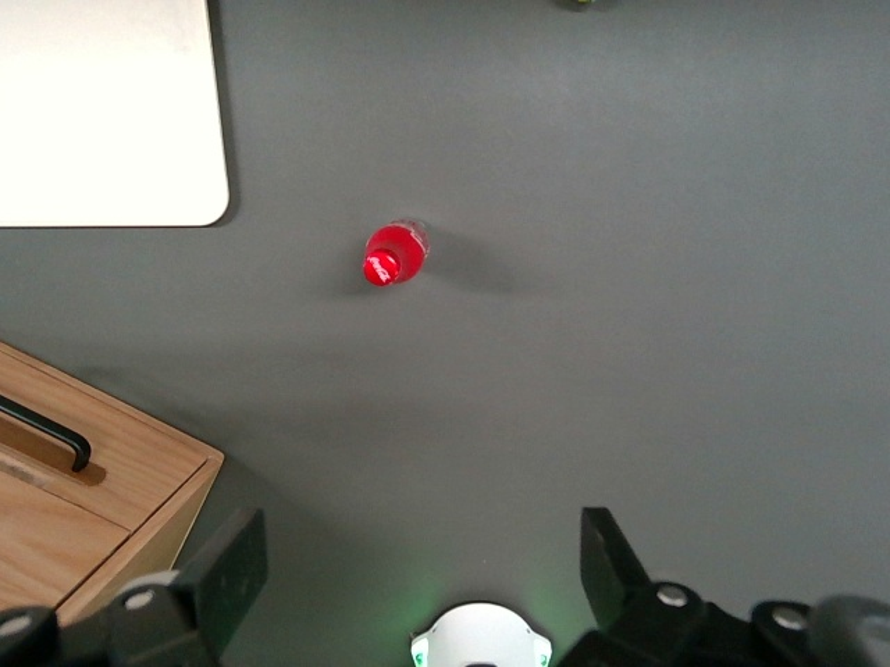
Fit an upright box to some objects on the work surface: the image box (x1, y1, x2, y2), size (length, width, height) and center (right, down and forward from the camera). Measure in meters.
- red bottle: [363, 220, 430, 286], [0.043, 0.041, 0.187], [-0.038, -0.082, 0.498] m

